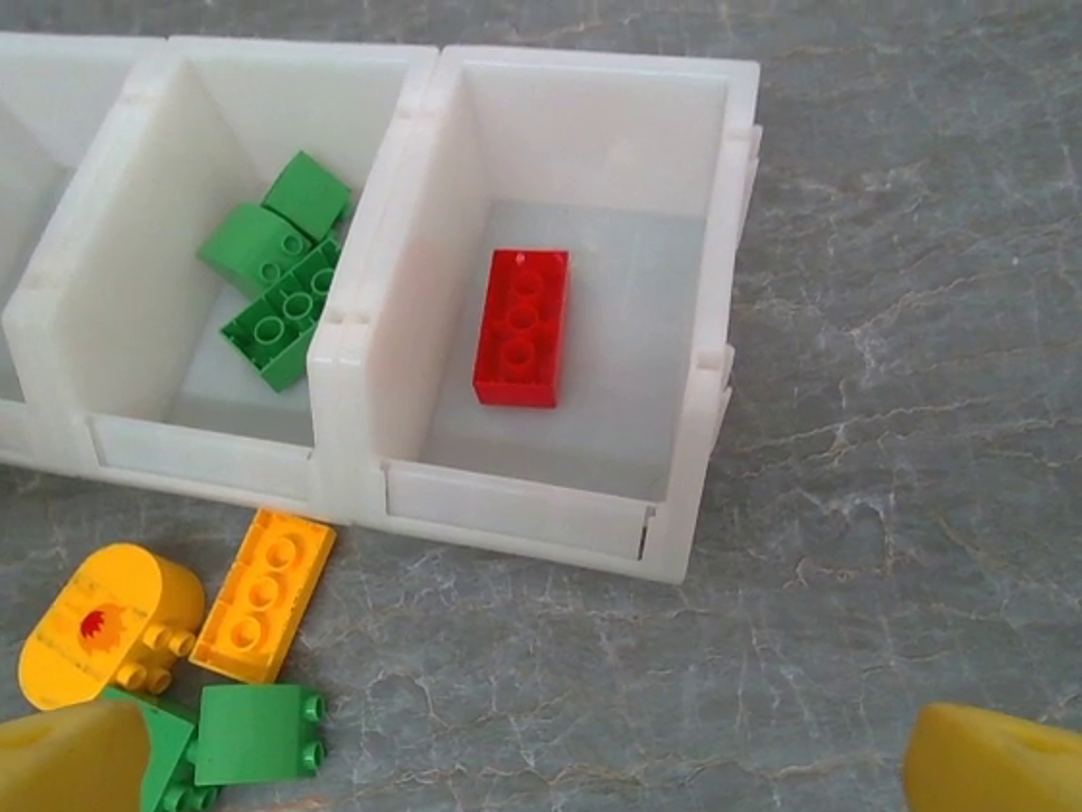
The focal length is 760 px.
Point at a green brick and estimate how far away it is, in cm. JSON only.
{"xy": [259, 728], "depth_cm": 25.5}
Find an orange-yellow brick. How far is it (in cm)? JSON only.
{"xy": [245, 637], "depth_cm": 28.5}
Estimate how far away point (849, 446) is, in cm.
29.2
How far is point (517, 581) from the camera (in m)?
0.289
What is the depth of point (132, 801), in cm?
9.0
